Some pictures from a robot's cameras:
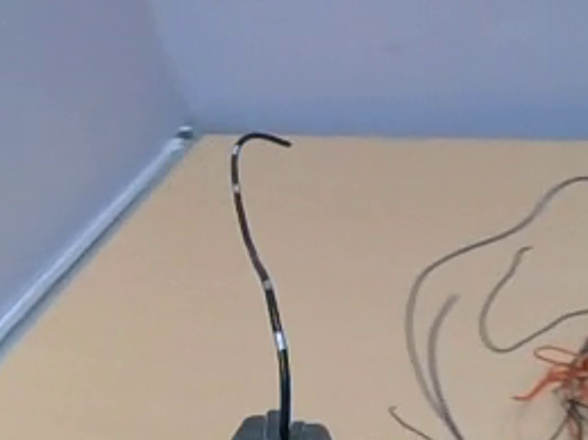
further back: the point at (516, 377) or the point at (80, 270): The point at (80, 270).
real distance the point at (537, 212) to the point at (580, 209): 34 millimetres.
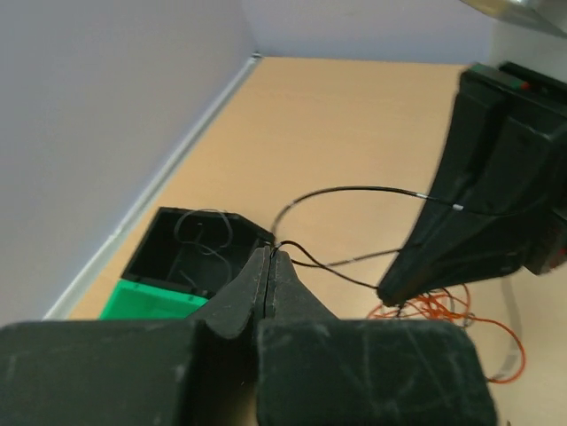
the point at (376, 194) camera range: 518 millimetres.
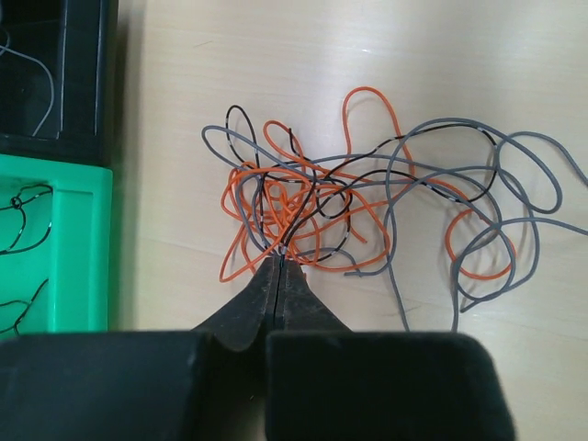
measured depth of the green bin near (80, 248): 199 millimetres.
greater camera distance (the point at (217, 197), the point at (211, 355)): The point at (217, 197).
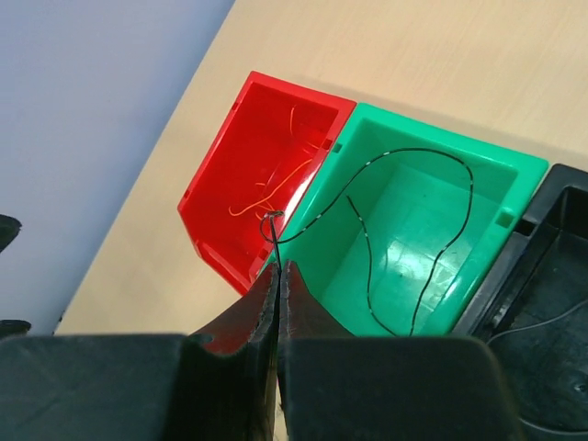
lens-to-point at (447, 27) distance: 306 millimetres.
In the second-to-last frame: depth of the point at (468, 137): 197 millimetres.
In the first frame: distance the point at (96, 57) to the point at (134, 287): 246 millimetres.
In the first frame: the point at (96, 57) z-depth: 888 millimetres.
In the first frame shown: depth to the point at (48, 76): 832 millimetres.
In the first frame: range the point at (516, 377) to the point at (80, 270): 422 millimetres.
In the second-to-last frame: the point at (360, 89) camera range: 208 millimetres.
